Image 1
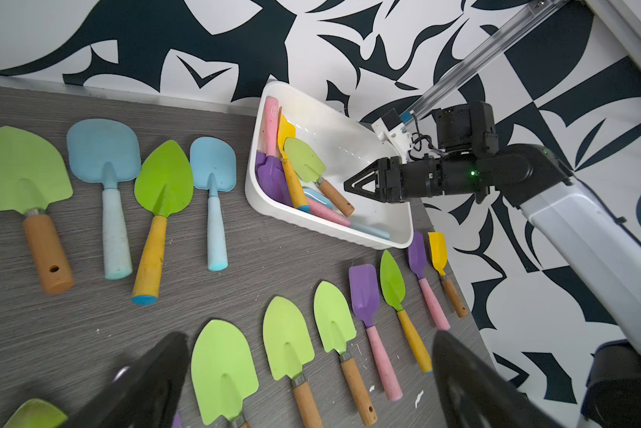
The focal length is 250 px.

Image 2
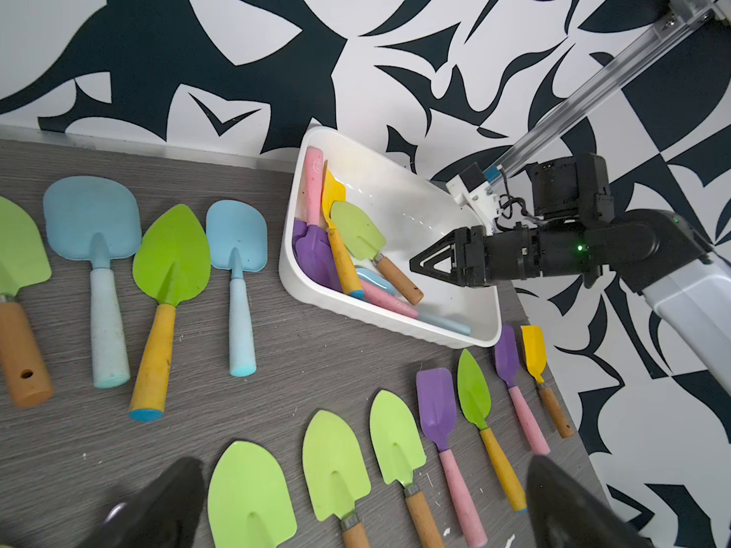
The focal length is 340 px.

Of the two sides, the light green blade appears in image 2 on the left.
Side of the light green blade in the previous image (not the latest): left.
